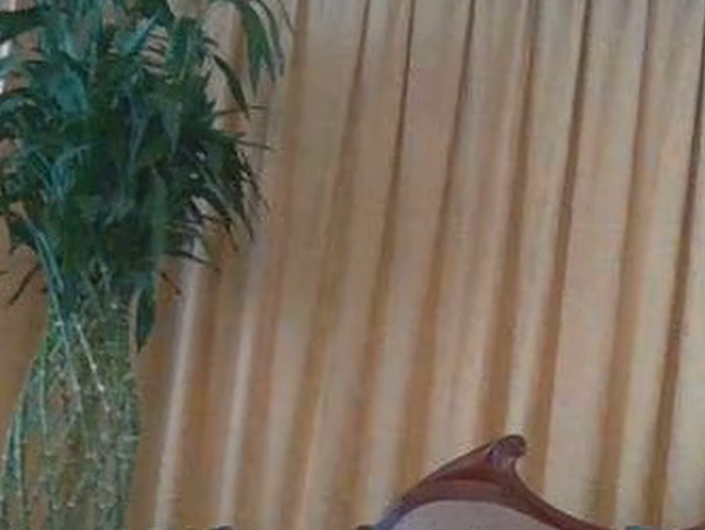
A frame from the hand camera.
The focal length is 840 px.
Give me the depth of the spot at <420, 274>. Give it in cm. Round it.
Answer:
The z-distance from the camera to the spot at <420, 274> is 254 centimetres.
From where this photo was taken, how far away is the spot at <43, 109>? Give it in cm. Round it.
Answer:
Measured from the camera, the spot at <43, 109> is 191 centimetres away.
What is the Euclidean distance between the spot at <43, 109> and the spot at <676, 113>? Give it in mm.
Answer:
Measured point to point, the spot at <43, 109> and the spot at <676, 113> are 1721 millimetres apart.
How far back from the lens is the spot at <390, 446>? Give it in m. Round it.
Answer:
The spot at <390, 446> is at a depth of 2.49 metres.
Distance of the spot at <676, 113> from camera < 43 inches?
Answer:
No.
